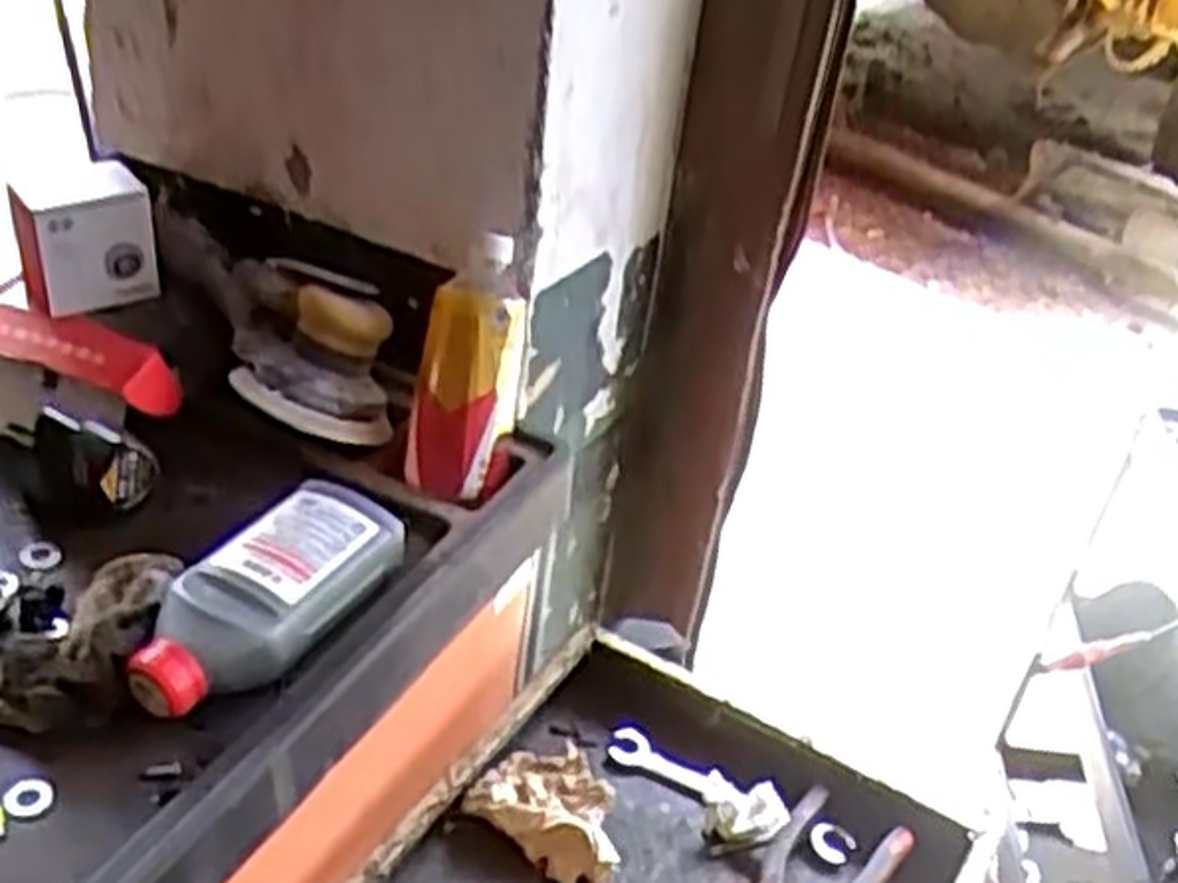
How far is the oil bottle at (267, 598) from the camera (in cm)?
75.4
